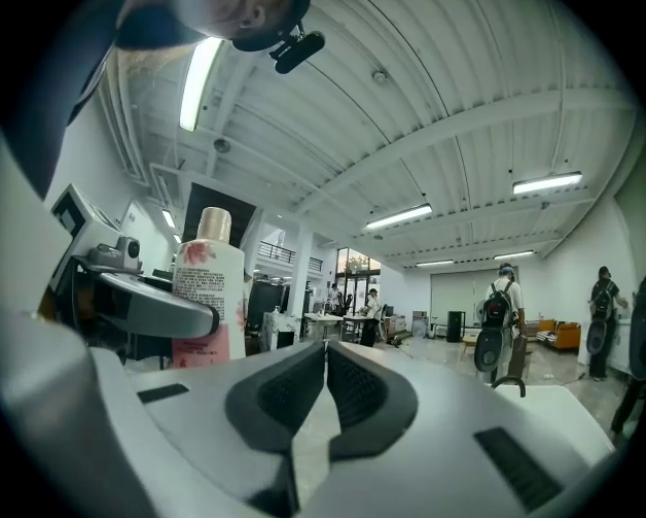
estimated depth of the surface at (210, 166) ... 1.9m.
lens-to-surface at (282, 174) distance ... 2.3m.
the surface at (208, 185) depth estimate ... 2.3m.
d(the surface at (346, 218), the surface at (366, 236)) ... 1.0m.
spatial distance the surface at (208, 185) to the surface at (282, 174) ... 1.4m.
